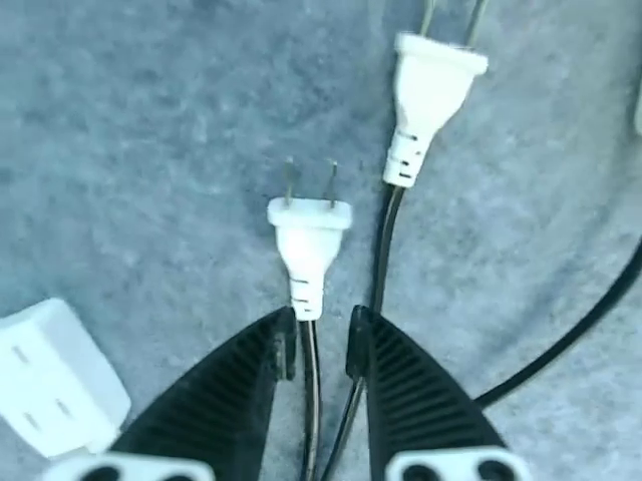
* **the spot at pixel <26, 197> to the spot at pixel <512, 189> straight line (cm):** 15
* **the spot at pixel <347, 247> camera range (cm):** 14
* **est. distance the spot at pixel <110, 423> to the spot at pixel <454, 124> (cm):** 14
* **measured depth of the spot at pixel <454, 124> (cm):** 13
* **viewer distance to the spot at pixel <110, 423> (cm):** 15
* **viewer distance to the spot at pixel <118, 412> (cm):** 15
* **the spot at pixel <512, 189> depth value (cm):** 14
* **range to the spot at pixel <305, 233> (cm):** 13
